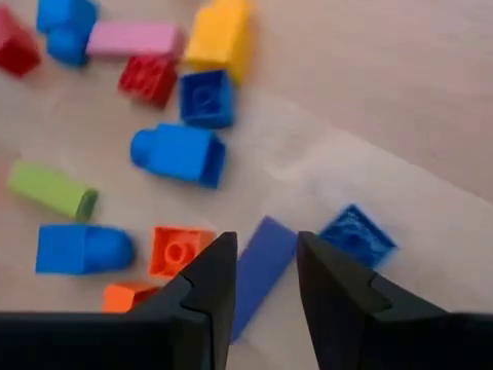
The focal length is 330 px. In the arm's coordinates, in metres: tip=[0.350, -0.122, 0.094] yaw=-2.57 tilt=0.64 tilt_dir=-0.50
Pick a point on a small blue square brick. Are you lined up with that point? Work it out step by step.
Small blue square brick: at (357, 231)
Where the gripper would land, going straight down: (308, 247)
Offset right in the image ≈ 0.029 m
Offset up in the image ≈ 0.008 m
Image right, in the arm's axes = (cos(yaw), sin(yaw)) = (cos(-2.57), sin(-2.57)) = (-0.841, -0.541)
Image up, in the arm's axes = (-sin(yaw), cos(yaw)) = (0.541, -0.841)
Move = offset right × image right + offset up × image up = 0.029 × (-0.841, -0.541) + 0.008 × (0.541, -0.841) = (-0.020, -0.022) m
New position = tip + move = (0.350, -0.122) + (-0.020, -0.022) = (0.330, -0.144) m
Distance to move = √((-0.020)² + (-0.022)²) = 0.030 m
Lined up (within 0.02 m)? 0.030 ≥ 0.02, so no
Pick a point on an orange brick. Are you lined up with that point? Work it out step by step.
Orange brick: at (176, 250)
Where the gripper would land, going straight down: (308, 247)
Offset right in the image ≈ -0.077 m
Offset up in the image ≈ -0.002 m
Image right, in the arm's axes = (cos(yaw), sin(yaw)) = (cos(-2.57), sin(-2.57)) = (-0.841, -0.541)
Image up, in the arm's axes = (-sin(yaw), cos(yaw)) = (0.541, -0.841)
Move = offset right × image right + offset up × image up = -0.077 × (-0.841, -0.541) + (-0.002) × (0.541, -0.841) = (0.064, 0.043) m
New position = tip + move = (0.350, -0.122) + (0.064, 0.043) = (0.414, -0.079) m
Distance to move = √(0.064² + 0.043²) = 0.077 m
Lined up (within 0.02 m)? 0.077 ≥ 0.02, so no
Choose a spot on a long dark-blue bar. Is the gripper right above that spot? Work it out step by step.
Long dark-blue bar: at (258, 269)
Where the gripper would land, going straight down: (308, 247)
Offset right in the image ≈ -0.026 m
Offset up in the image ≈ -0.013 m
Image right, in the arm's axes = (cos(yaw), sin(yaw)) = (cos(-2.57), sin(-2.57)) = (-0.841, -0.541)
Image up, in the arm's axes = (-sin(yaw), cos(yaw)) = (0.541, -0.841)
Move = offset right × image right + offset up × image up = -0.026 × (-0.841, -0.541) + (-0.013) × (0.541, -0.841) = (0.015, 0.025) m
New position = tip + move = (0.350, -0.122) + (0.015, 0.025) = (0.365, -0.097) m
Distance to move = √(0.015² + 0.025²) = 0.029 m
Lined up (within 0.02 m)? 0.029 ≥ 0.02, so no
